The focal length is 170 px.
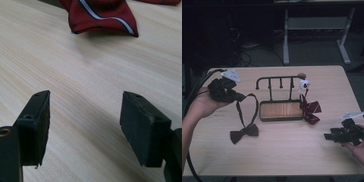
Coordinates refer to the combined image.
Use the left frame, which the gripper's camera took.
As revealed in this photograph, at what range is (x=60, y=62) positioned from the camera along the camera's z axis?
15.9 centimetres

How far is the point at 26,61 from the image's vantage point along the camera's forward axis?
6.58 inches

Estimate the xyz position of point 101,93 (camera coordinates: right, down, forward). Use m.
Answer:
(0.008, 0.002, 0.140)

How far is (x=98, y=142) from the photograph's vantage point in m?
0.126

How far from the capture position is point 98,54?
15.4 cm

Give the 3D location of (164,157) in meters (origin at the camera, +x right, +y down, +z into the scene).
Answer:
(0.031, 0.029, 0.075)

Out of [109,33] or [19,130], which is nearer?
[19,130]

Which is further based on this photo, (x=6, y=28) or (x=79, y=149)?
(x=6, y=28)

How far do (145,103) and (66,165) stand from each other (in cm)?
7.7

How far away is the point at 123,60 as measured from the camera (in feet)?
0.483

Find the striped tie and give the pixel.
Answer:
[100,14]

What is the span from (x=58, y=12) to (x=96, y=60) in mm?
82

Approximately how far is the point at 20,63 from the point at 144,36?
0.124 m

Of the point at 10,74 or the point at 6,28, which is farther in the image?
the point at 6,28

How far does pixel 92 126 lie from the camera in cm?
13.1

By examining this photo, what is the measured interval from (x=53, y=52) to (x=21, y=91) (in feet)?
0.166

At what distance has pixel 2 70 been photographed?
0.554 ft

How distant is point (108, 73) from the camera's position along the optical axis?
0.477ft
